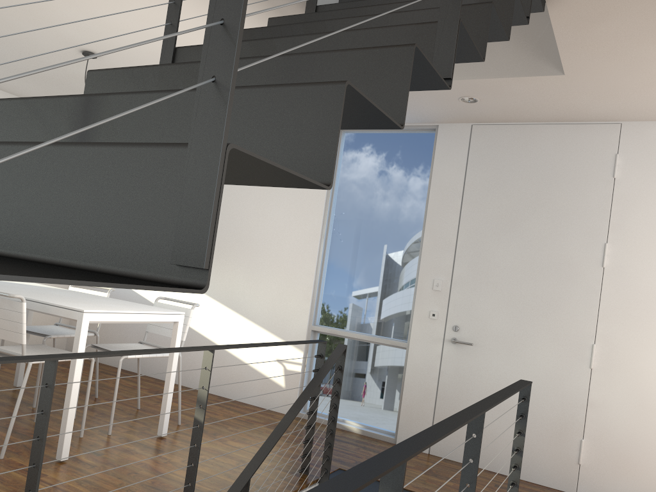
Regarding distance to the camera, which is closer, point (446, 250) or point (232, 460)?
point (232, 460)

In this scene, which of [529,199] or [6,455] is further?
[529,199]

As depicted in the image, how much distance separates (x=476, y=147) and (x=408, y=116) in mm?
502

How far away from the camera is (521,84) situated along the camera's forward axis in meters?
3.01

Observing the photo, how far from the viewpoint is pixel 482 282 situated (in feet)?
12.0

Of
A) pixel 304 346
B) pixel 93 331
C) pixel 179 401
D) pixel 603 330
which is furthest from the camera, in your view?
pixel 304 346

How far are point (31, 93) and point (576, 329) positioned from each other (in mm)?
4429

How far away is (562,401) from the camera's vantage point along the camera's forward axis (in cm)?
336

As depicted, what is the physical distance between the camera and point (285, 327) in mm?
4302

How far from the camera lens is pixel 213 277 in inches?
184

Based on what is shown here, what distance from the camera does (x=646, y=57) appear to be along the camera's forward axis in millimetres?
2510

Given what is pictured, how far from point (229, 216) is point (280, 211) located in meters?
0.50

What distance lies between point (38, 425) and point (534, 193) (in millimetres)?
2998

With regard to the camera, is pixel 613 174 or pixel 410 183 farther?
pixel 410 183

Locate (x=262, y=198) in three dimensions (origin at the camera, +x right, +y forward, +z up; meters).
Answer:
(-0.52, 4.51, 0.50)

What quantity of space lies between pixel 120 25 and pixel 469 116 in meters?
2.13

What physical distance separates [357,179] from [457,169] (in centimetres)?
77

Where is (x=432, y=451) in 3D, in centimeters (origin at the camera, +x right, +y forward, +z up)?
(68, 369, -124)

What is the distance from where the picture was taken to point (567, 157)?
3.47 meters

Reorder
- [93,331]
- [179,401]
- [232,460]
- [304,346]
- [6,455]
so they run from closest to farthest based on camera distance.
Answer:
[6,455] < [232,460] < [179,401] < [93,331] < [304,346]

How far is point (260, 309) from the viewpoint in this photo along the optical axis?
442cm

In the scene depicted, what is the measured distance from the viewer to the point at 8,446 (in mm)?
2807

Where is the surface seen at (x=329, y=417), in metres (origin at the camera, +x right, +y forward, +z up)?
(0.01, 2.96, -0.82)
